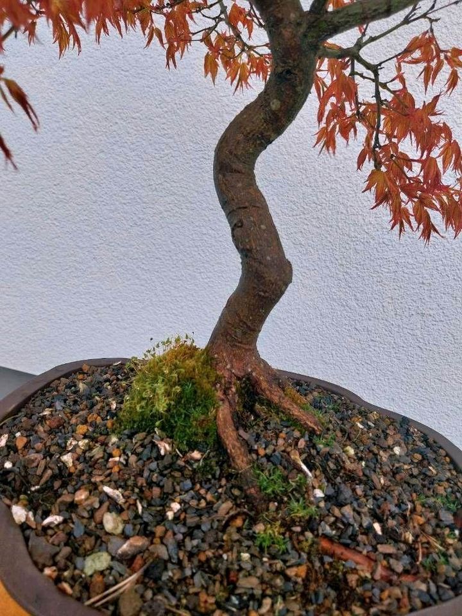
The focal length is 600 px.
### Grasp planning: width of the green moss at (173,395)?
8.5 centimetres

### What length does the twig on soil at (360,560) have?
6.7 centimetres

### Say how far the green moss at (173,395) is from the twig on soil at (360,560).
17.5 centimetres

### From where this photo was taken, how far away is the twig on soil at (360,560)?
38.8 centimetres

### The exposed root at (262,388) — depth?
48.3 centimetres

